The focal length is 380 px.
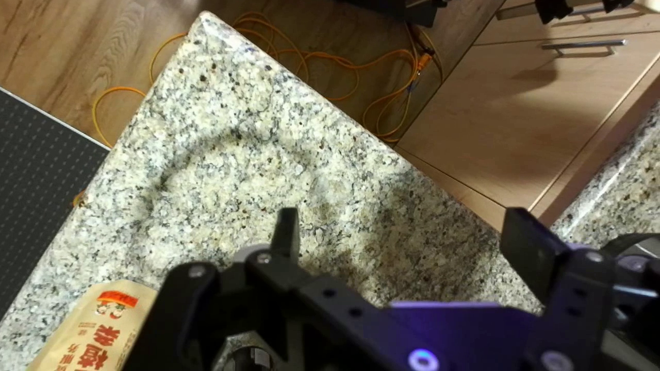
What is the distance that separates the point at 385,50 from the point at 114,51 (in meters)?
0.840

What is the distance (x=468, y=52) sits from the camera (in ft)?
4.426

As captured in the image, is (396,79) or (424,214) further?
(396,79)

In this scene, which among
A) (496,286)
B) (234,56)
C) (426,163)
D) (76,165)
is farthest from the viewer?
(76,165)

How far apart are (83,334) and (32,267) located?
1.135 m

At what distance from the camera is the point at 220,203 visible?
0.441 m

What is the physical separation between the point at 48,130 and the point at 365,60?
1.004 metres

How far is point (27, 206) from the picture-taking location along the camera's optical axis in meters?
1.167

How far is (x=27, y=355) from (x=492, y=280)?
612mm

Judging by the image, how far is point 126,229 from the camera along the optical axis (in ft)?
1.400

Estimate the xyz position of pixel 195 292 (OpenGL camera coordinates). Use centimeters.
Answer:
(-3.6, -2.8, -9.8)

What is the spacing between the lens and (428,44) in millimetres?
1294

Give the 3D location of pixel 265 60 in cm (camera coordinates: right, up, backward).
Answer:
(-7.2, 13.6, -40.6)

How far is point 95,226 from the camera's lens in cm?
41.9

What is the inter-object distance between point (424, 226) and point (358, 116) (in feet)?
2.855

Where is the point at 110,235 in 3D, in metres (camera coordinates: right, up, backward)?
(-0.249, -0.055, -0.425)

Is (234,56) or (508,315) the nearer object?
(508,315)

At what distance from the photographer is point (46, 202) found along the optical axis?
46.36 inches

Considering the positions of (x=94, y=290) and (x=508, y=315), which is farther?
(x=94, y=290)

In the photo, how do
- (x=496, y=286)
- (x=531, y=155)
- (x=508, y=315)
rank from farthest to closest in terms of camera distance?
1. (x=531, y=155)
2. (x=496, y=286)
3. (x=508, y=315)

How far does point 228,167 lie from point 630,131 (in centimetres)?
58.4

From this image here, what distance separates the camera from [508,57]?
108.6 centimetres

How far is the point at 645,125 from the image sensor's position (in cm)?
55.6
